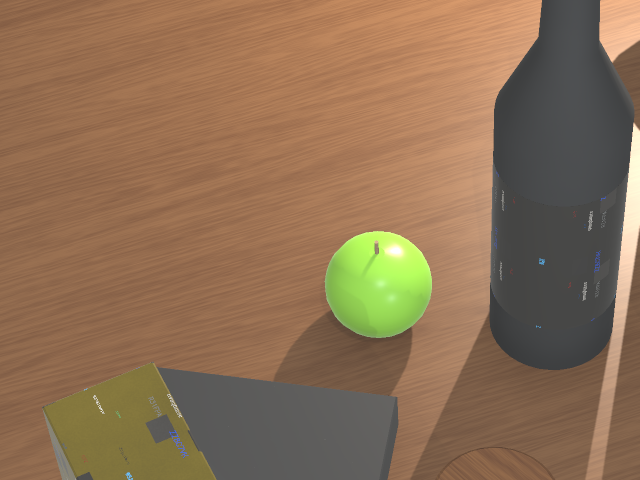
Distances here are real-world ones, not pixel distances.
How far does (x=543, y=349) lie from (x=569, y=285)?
62mm

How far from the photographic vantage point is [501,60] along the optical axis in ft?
4.404

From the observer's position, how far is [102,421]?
816 mm

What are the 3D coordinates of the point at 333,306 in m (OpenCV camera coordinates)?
(0.008, 0.040, 1.168)

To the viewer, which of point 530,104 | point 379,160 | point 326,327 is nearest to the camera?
point 530,104

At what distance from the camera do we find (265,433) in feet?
3.652

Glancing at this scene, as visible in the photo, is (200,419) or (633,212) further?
(633,212)

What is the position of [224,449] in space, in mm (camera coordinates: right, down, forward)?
(-55, 120, 1108)

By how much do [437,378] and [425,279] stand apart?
0.200 feet

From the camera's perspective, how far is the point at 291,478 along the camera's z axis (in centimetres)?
109.2

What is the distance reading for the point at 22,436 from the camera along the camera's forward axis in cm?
115.7

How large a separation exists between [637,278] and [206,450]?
0.300 metres

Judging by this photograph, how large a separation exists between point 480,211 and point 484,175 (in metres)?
0.032

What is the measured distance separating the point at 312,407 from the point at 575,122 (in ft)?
0.777

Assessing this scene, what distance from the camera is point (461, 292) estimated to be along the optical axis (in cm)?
121.1

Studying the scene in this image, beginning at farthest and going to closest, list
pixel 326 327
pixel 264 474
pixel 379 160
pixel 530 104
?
pixel 379 160 → pixel 326 327 → pixel 264 474 → pixel 530 104

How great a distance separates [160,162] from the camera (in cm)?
129.7

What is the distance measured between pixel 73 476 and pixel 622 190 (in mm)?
400

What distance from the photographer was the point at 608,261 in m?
1.108

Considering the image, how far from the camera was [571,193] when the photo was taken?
1046 mm

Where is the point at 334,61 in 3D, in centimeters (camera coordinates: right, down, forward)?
(1.0, -12.5, 135.0)

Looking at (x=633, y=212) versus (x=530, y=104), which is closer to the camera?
(x=530, y=104)
